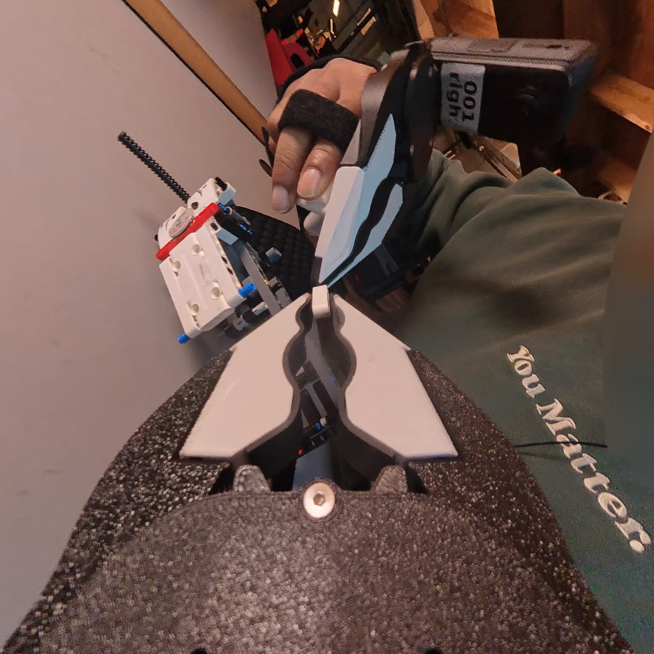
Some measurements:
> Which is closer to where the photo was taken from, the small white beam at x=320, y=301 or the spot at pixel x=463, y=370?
Closer: the small white beam at x=320, y=301
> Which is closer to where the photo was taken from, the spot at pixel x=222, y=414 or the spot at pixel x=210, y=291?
Closer: the spot at pixel x=222, y=414
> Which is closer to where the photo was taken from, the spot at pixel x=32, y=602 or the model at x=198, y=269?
Closer: the spot at pixel x=32, y=602
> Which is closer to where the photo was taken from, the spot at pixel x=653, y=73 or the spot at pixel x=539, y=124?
Closer: the spot at pixel x=539, y=124
